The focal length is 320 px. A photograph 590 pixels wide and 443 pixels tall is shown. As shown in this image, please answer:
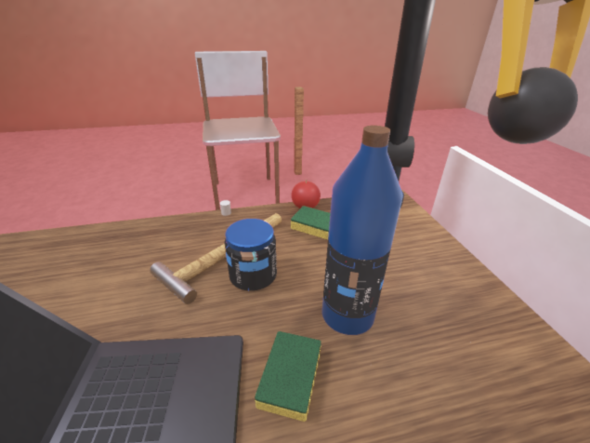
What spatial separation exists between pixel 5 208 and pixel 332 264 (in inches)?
95.84

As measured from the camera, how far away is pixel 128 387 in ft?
1.35

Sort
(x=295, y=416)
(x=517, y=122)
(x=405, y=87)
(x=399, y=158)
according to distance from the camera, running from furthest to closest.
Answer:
(x=399, y=158) > (x=405, y=87) > (x=295, y=416) > (x=517, y=122)

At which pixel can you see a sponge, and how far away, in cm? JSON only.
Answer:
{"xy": [311, 221], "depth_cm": 70.7}

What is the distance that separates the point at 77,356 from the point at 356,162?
450 mm

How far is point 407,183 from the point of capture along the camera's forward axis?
91.83 inches

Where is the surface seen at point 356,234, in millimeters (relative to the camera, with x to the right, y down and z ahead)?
(76, 17, 390)

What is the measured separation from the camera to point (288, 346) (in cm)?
44.8

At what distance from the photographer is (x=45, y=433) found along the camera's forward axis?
14.20 inches

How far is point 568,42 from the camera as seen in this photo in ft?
0.84

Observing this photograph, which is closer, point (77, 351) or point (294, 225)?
point (77, 351)

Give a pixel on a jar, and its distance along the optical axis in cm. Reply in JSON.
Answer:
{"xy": [251, 254], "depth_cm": 52.0}

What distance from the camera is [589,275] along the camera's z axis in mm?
565

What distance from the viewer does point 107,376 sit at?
0.42m

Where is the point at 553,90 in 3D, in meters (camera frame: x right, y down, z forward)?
(0.181, -0.091, 0.220)

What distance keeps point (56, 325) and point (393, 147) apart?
691 millimetres

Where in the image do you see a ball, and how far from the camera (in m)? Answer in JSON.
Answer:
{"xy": [534, 107], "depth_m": 0.225}

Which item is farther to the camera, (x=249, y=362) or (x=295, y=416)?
(x=249, y=362)

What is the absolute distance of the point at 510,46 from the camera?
23.1 cm

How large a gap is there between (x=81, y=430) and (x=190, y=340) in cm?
15.3
